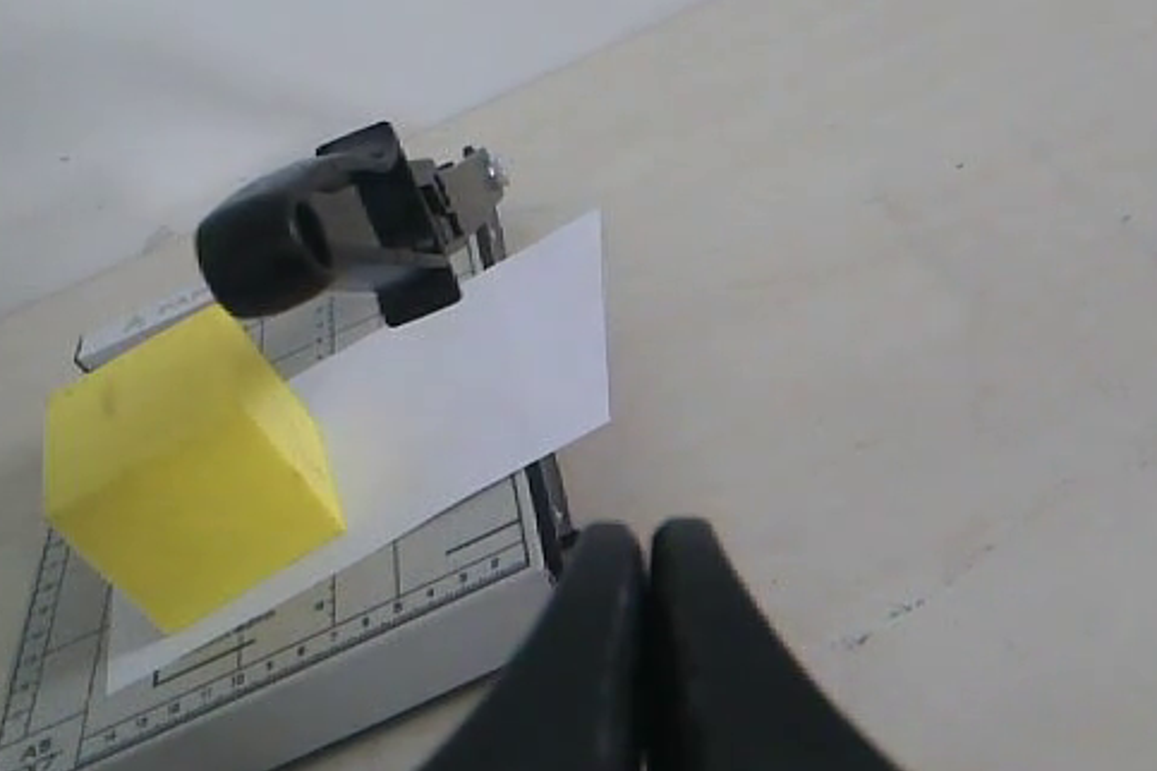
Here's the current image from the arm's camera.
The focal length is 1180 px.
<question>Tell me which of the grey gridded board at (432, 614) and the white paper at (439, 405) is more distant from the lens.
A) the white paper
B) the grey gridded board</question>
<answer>A</answer>
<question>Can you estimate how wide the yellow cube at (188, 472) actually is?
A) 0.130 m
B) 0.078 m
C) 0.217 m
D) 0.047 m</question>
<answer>B</answer>
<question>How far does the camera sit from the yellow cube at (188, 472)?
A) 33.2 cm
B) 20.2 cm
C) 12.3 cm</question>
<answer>A</answer>
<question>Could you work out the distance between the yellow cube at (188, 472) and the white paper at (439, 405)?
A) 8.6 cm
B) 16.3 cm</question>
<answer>A</answer>
